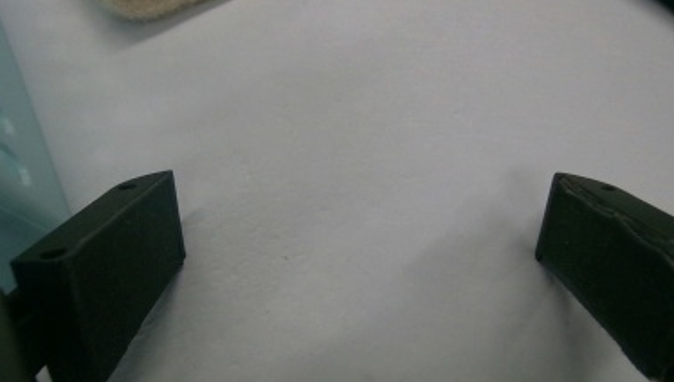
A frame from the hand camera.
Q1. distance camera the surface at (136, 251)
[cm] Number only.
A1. 7.2

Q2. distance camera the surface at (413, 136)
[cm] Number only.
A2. 11.4

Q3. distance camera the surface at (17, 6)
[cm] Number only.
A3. 13.3

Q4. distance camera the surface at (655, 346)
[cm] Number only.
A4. 6.0

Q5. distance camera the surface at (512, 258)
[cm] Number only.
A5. 9.9

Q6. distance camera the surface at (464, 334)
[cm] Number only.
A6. 9.0

